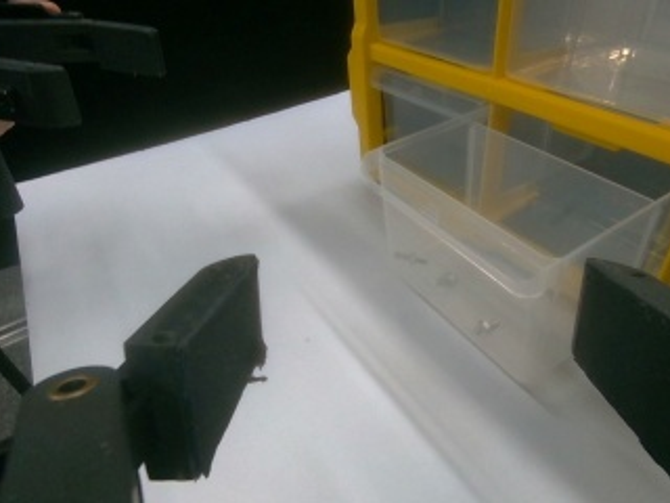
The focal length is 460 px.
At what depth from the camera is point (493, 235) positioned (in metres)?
0.169

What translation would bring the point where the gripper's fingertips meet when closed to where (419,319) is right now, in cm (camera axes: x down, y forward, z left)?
(3.3, 16.6, -3.4)

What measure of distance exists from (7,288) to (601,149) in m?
1.568

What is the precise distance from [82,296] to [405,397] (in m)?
0.238

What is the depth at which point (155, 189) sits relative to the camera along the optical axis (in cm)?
44.5

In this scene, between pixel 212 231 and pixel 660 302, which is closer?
pixel 660 302

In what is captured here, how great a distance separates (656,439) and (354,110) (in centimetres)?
34.7

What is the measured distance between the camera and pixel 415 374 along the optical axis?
0.809 ft

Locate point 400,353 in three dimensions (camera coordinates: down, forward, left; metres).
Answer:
(0.058, 0.259, -0.038)

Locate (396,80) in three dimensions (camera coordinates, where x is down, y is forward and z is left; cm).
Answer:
(-12.3, 32.6, -4.5)

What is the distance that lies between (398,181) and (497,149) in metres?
0.075

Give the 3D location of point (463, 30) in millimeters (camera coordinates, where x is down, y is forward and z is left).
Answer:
(-133, 267, -78)

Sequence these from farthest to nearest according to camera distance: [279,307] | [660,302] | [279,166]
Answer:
[279,166] → [279,307] → [660,302]

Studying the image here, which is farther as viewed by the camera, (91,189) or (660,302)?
(91,189)

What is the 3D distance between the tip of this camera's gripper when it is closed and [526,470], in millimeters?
143

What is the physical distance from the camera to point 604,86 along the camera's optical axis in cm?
20.3

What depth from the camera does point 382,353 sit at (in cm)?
26.1

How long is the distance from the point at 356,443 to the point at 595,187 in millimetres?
165

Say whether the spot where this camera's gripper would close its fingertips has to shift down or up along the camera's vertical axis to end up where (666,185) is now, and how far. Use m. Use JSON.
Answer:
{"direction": "up", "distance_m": 0.039}

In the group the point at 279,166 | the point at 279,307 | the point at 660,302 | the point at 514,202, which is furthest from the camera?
the point at 279,166

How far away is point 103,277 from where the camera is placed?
34.8 centimetres

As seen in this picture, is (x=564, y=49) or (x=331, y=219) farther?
(x=331, y=219)

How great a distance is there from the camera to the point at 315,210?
1.272 ft

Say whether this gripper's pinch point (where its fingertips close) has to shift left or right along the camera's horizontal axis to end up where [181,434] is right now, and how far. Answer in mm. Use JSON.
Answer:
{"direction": "left", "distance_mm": 39}

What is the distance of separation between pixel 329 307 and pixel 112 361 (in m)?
0.133

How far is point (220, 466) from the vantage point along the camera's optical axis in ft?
0.721

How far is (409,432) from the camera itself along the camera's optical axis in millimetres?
220
